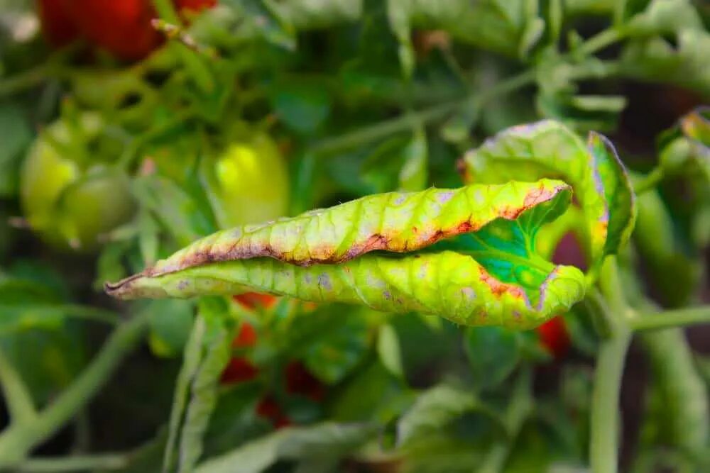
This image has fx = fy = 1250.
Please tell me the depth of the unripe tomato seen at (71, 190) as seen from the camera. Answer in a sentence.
I'd estimate 18.9 inches.
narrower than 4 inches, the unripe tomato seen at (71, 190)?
yep
